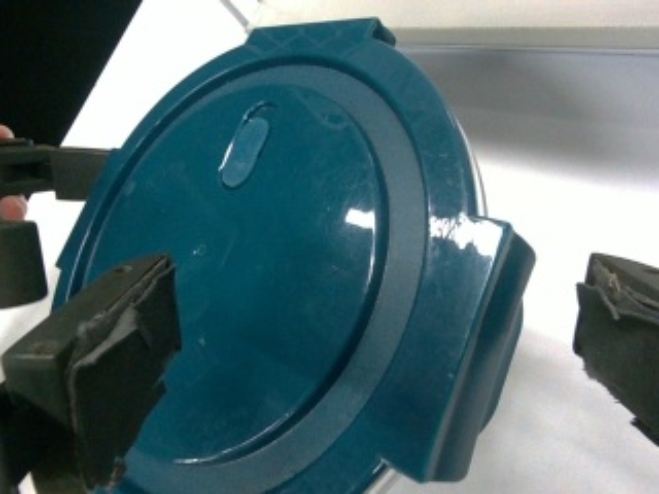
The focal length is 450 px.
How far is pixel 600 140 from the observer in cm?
14.6

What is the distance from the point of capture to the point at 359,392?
0.087 metres

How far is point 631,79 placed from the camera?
0.481 feet

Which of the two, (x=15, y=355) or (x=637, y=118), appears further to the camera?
(x=637, y=118)

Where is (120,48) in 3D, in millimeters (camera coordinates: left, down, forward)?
(165, -157, 354)

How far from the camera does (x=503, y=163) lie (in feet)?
0.527

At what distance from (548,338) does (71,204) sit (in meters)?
0.308

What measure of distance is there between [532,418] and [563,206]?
6.8 centimetres

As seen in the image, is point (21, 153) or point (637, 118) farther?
point (21, 153)

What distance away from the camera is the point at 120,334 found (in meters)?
0.070

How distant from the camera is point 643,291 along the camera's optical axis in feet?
0.232

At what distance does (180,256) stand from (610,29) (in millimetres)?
151

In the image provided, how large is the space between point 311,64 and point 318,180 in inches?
1.54

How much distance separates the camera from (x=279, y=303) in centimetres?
10.2

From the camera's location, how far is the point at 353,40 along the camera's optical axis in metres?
0.119

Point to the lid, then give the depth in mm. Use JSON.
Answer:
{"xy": [283, 256], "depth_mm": 106}

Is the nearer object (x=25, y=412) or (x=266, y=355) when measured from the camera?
(x=25, y=412)

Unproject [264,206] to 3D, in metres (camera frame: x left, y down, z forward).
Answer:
(0.016, -0.010, 0.114)
